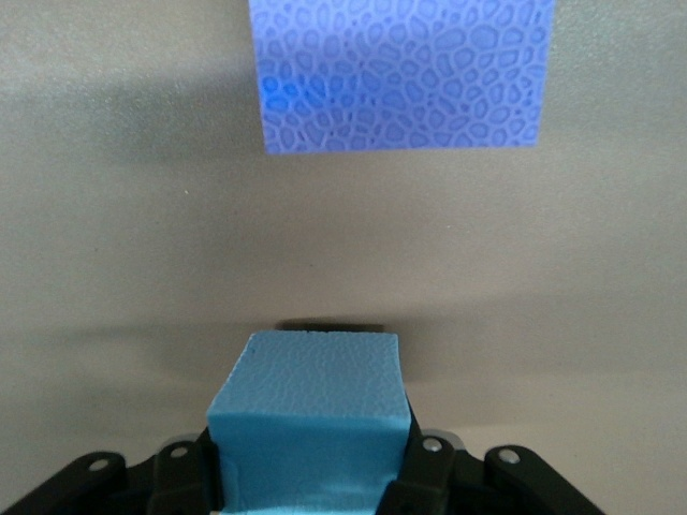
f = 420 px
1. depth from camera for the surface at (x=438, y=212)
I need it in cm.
15.6cm
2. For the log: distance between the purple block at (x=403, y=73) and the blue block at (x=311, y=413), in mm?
90mm
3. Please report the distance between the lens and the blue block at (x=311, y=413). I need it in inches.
4.6in
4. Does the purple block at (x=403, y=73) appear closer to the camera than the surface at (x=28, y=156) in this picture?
Yes
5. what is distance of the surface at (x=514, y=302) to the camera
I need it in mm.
169mm
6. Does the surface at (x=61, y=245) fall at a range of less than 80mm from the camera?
No
